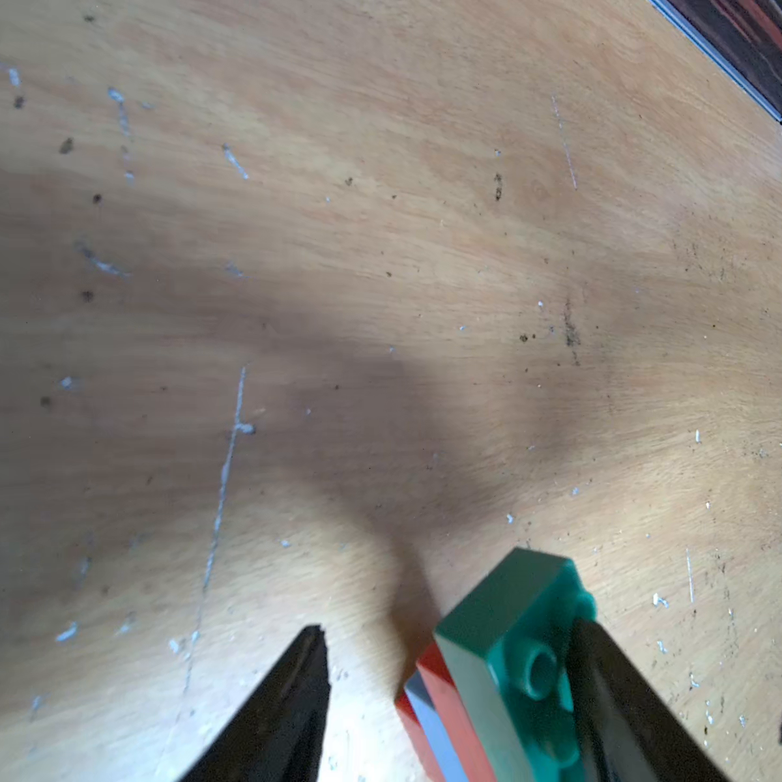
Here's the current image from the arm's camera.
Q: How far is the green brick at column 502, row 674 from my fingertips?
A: around 1.5 centimetres
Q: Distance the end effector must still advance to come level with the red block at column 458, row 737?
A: around 0.5 centimetres
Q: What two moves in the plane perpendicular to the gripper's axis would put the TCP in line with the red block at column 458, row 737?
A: right 0.5 centimetres and down 4.4 centimetres
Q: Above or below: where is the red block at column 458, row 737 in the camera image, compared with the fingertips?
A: below
